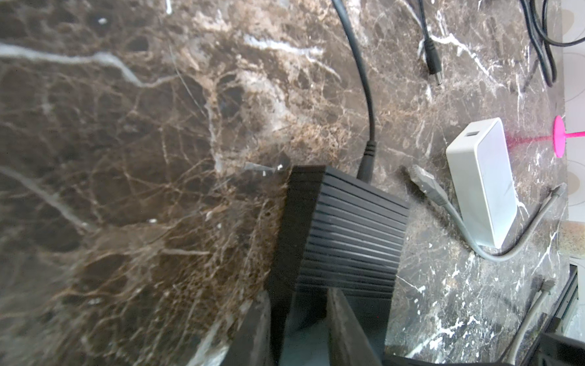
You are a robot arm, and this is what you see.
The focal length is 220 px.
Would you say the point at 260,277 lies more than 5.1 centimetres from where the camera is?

Yes.

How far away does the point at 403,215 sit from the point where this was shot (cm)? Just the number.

12.2

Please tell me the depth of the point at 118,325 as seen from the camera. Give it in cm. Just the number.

8.3

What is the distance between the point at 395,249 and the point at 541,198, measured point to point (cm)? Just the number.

42.6

